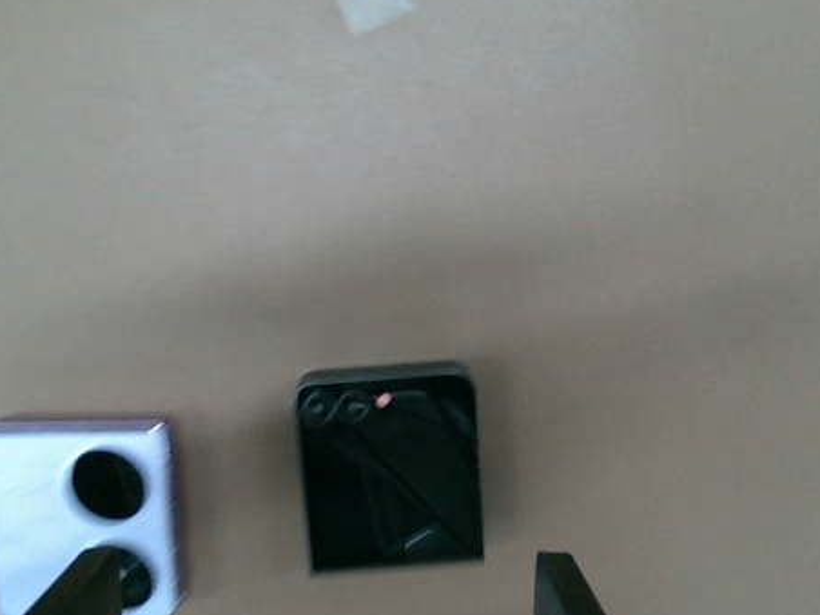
gripper advance to level with the small black phone located at x=390, y=467 - 104 mm.
gripper advance to level with the lilac phone located at x=77, y=514 - 111 mm.
side shift to align with the lilac phone located at x=77, y=514 - Left 108 mm.
the small black phone located at x=390, y=467 sideways correction - Right 17 mm.
